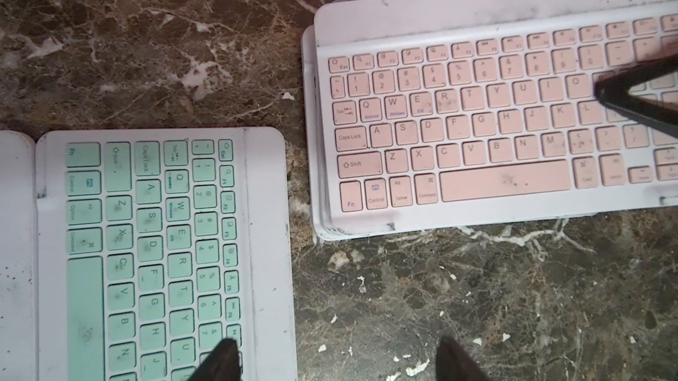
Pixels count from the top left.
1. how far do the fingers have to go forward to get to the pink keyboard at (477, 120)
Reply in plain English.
The gripper's remaining advance to be level with the pink keyboard at (477, 120) is 144 mm.
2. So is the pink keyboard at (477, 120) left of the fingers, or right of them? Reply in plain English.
Relative to the gripper, the pink keyboard at (477, 120) is on the right.
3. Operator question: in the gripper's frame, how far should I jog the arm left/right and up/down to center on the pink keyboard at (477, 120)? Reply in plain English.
To line the gripper up with the pink keyboard at (477, 120) in its own frame, it should move 95 mm right and 22 mm up.
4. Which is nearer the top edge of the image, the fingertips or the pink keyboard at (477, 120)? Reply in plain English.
The pink keyboard at (477, 120) is closer to the top edge than the fingertips.
